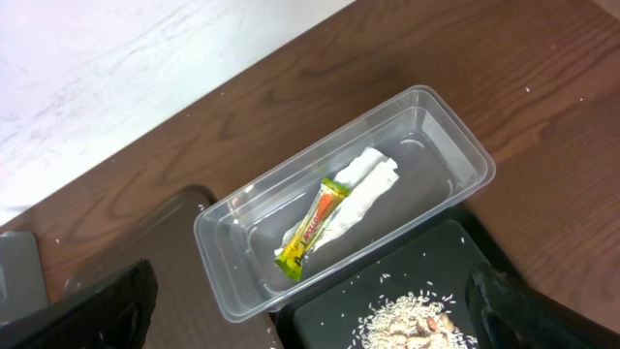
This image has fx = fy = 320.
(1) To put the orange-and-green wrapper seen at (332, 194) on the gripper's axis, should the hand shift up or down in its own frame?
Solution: It's down in the gripper's frame.
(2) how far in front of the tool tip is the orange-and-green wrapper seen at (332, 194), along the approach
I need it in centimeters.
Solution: Approx. 30.1 cm.
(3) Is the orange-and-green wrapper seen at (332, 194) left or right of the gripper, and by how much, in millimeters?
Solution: Looks like 32 mm to the right.
